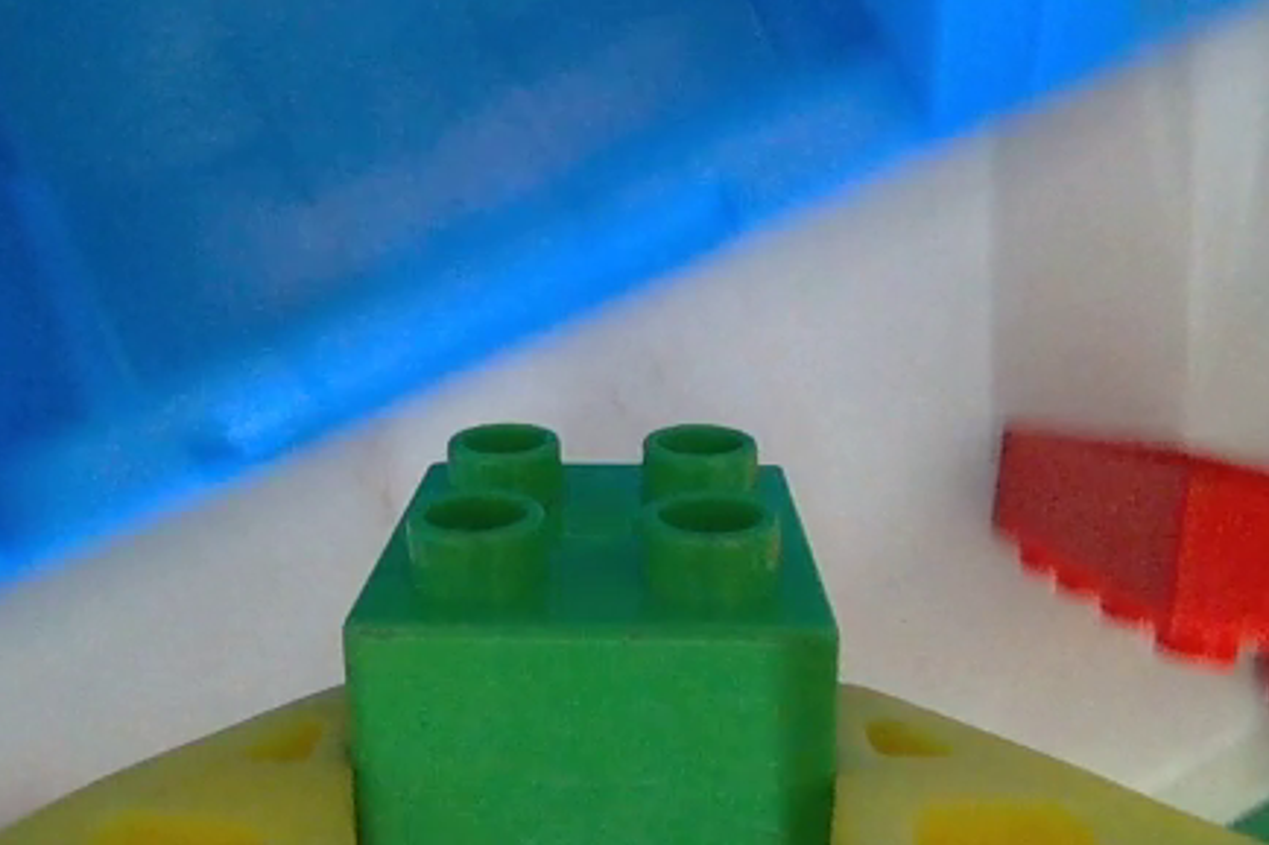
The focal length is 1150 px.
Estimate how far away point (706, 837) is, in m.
0.07
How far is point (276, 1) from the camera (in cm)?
19.8
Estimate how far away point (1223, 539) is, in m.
0.14
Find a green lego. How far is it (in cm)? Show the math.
Location: (595, 647)
Edges: (355, 725), (834, 725)
Size in pixels = 834 − 355 = 479 px
True size ≈ 3.0 cm
Depth = focal length × true size / size in pixels = 1150 × 3.0 / 479 = 7.2 cm
